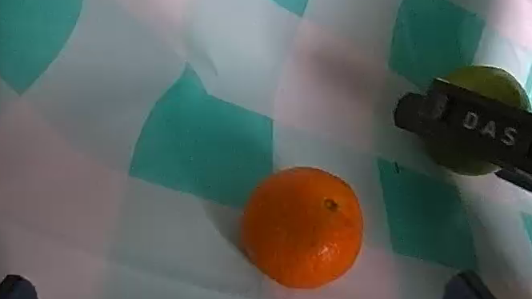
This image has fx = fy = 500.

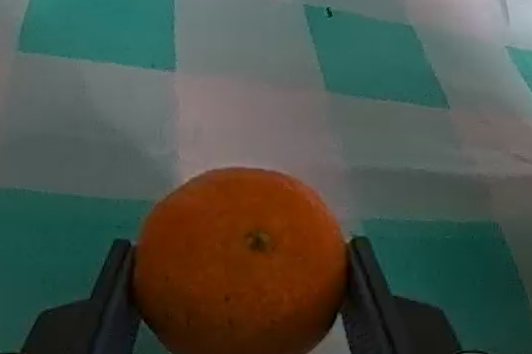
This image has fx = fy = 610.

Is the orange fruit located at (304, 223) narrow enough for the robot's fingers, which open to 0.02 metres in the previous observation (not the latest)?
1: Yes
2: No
2: No
